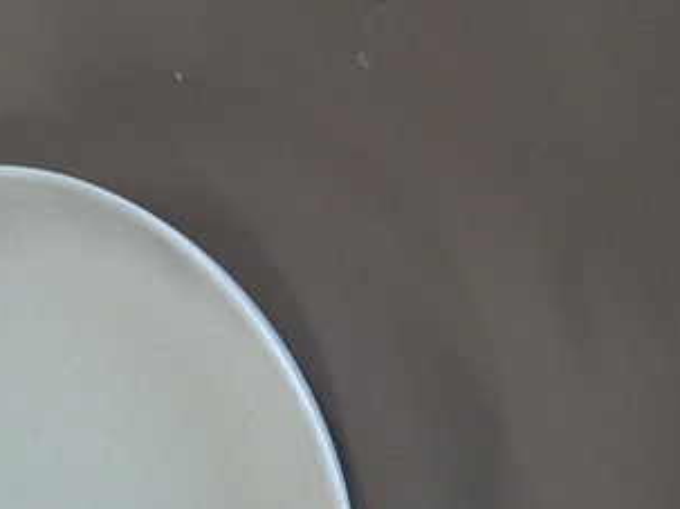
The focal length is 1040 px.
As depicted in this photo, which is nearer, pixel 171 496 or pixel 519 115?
pixel 519 115

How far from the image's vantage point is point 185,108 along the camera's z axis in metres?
0.28

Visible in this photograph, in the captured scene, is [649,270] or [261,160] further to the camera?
[261,160]

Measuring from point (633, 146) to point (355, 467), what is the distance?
4.32 inches

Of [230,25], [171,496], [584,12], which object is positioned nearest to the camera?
[584,12]

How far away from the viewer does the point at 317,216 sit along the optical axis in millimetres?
266

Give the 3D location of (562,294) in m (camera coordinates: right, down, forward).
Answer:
(0.052, 0.009, 0.246)

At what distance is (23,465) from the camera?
317mm

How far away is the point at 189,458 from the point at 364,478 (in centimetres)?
5.0

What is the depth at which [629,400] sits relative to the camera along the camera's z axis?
0.801ft

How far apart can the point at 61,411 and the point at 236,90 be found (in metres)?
0.11

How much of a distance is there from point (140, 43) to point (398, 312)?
0.330ft

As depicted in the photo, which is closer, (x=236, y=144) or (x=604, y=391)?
(x=604, y=391)

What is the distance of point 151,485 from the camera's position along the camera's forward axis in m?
0.30

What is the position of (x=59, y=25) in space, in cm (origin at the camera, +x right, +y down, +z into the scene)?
(-7.9, -6.4, 28.7)

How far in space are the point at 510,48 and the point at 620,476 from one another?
0.10 m

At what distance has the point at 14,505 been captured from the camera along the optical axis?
0.32 m

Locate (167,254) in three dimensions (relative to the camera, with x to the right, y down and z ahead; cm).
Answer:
(-4.4, 0.0, 26.7)

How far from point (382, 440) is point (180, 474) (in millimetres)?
61

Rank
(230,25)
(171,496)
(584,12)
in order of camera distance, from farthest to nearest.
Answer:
(171,496), (230,25), (584,12)

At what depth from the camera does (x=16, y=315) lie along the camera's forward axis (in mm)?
306

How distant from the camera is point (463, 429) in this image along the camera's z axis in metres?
0.26

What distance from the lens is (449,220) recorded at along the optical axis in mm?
253
